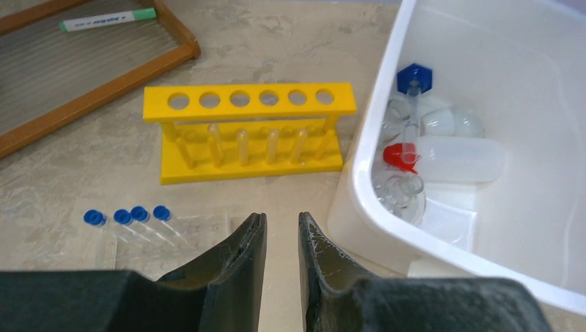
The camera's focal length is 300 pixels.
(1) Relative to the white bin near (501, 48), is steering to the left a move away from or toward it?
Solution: Away from.
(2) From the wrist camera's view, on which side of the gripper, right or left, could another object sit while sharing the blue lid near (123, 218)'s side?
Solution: Left.
